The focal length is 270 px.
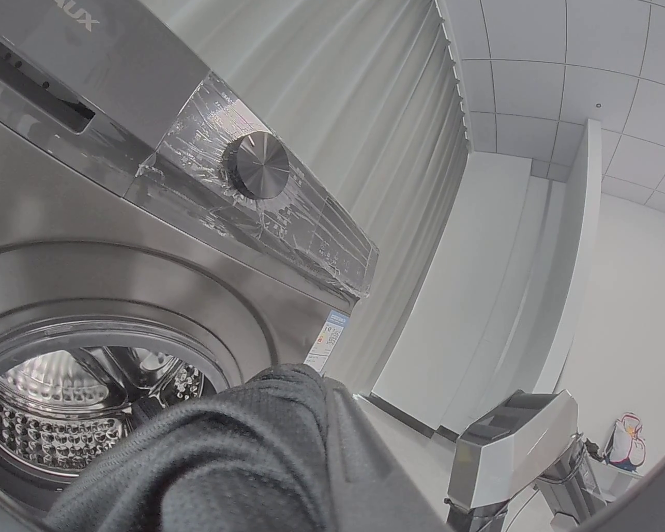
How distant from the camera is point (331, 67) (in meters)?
0.882

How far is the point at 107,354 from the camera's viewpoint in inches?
16.21

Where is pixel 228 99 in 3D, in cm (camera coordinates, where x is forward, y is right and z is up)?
(18.4, -8.4, 13.6)

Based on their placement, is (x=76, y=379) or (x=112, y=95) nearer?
(x=112, y=95)

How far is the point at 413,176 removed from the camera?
1731mm

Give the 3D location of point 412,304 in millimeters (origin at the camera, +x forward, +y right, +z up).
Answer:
(2535, 768, -370)

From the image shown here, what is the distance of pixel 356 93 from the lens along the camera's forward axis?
103.9 cm

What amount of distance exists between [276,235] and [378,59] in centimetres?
130.1

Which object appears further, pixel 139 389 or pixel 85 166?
pixel 139 389

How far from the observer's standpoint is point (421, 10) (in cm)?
124.0

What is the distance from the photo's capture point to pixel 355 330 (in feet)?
5.670

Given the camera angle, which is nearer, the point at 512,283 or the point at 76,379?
the point at 76,379

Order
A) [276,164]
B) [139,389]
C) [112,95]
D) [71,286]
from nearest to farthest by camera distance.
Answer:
[112,95], [71,286], [276,164], [139,389]

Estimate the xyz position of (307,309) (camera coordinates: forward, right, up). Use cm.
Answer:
(35.4, -3.3, -5.8)

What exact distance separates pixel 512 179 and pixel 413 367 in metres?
2.175

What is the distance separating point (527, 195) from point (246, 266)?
3.134 meters

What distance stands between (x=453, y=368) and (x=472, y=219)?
144.8 cm

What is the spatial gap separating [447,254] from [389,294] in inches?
38.09

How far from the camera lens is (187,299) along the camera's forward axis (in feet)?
0.743

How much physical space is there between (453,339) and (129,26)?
2.650 m

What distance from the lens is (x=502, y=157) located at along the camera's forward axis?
259.6 centimetres

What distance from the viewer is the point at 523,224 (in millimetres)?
2359

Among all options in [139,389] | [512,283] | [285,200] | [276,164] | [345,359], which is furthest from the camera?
[512,283]
